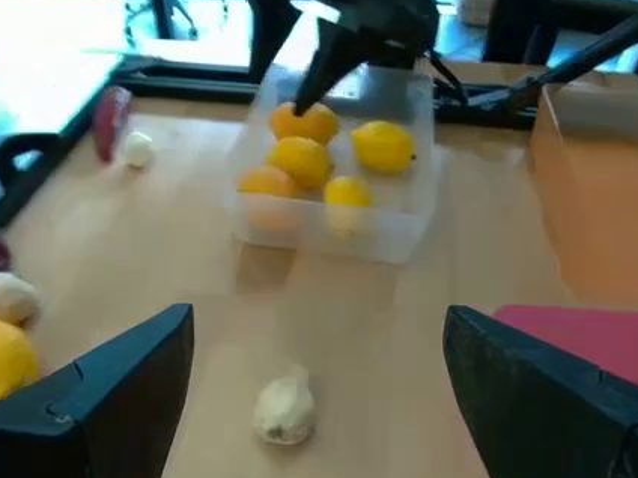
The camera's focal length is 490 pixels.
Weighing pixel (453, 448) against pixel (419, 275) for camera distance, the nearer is pixel (453, 448).
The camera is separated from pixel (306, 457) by 0.322 metres.
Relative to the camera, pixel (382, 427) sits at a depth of 0.340 metres.
